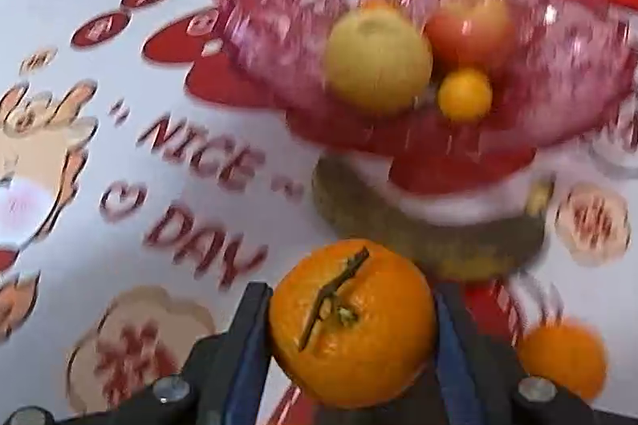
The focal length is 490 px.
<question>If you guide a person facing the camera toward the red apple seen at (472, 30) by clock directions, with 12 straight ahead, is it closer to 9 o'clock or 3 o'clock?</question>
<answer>9 o'clock.</answer>
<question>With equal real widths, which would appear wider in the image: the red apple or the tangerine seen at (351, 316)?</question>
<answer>The tangerine.</answer>
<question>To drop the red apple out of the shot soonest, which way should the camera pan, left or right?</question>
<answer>Left.</answer>
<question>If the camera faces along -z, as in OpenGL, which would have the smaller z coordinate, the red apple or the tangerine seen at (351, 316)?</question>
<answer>The red apple.</answer>
